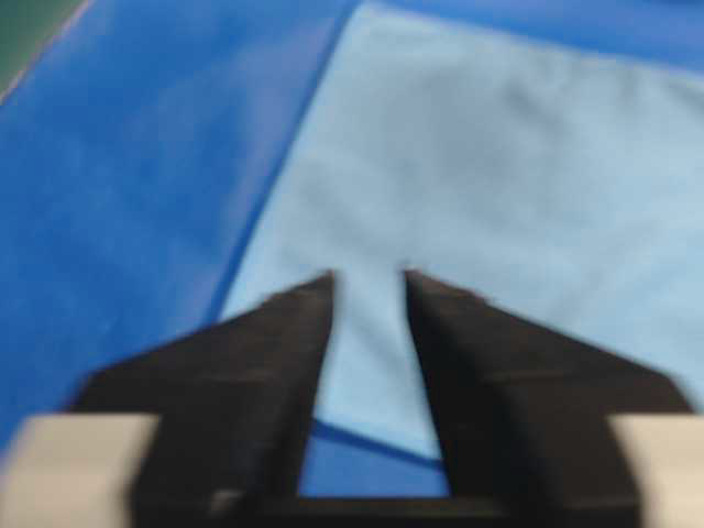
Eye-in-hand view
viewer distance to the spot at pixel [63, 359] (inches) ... 12.5
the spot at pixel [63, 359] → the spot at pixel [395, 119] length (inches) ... 9.1
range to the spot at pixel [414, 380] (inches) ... 12.7
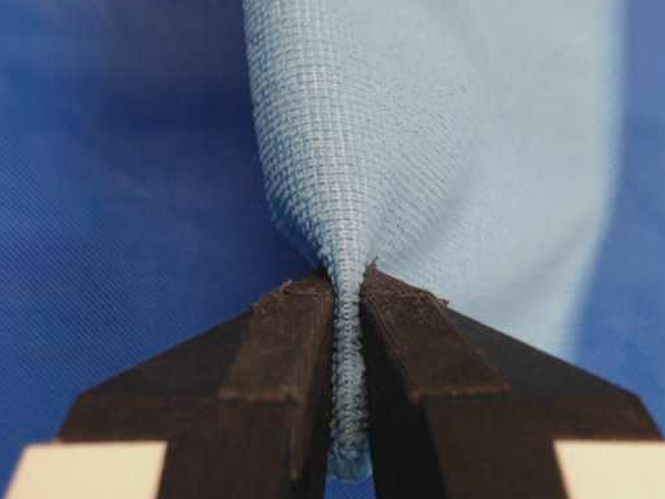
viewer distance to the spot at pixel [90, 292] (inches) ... 9.4
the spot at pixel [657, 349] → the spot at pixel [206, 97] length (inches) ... 6.0
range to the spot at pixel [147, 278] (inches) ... 9.4
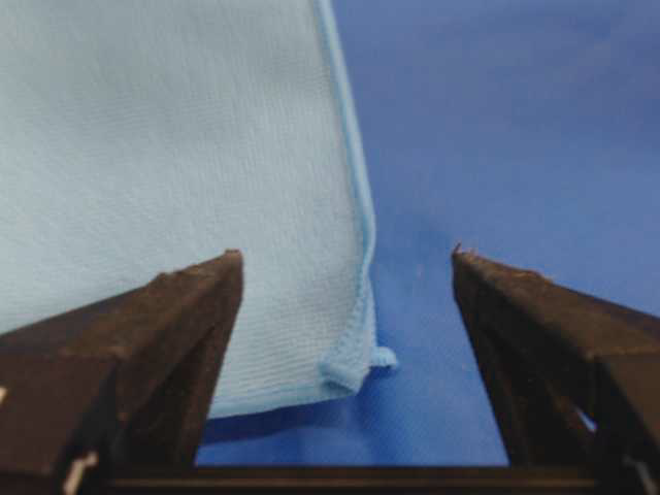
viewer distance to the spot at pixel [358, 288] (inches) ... 8.2
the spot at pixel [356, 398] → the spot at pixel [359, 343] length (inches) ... 0.7
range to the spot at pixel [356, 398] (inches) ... 8.0
